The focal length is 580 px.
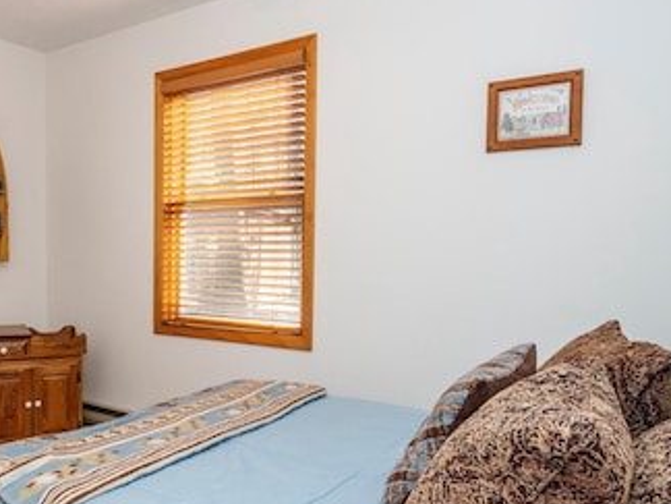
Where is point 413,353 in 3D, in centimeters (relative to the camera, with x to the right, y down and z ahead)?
(33, 46, 278)

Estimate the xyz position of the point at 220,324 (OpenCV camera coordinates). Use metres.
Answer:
(-0.67, 0.42, 3.29)

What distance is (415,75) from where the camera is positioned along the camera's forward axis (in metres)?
2.77

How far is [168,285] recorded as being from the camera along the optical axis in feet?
11.4

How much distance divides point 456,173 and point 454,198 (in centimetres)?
11

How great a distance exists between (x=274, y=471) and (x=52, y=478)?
606mm

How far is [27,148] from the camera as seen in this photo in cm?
381

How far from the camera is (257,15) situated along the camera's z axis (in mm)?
3118

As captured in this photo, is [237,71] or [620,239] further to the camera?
[237,71]

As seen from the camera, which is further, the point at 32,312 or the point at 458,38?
the point at 32,312

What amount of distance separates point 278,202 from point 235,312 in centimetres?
69

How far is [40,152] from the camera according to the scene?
3892 mm

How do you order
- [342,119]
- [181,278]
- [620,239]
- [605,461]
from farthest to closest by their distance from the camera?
[181,278]
[342,119]
[620,239]
[605,461]

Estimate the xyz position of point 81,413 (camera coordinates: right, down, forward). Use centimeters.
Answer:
(-160, 102, 345)

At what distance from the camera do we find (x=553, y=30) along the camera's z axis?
2.53 m

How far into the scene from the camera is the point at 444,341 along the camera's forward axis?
107 inches

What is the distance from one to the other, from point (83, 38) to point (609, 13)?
9.94ft

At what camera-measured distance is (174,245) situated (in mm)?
3464

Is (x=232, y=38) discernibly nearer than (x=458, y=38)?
No

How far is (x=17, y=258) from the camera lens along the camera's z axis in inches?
148

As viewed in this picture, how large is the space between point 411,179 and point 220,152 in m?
1.15

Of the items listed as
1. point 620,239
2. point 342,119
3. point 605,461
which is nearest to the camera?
point 605,461

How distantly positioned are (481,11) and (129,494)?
7.66ft
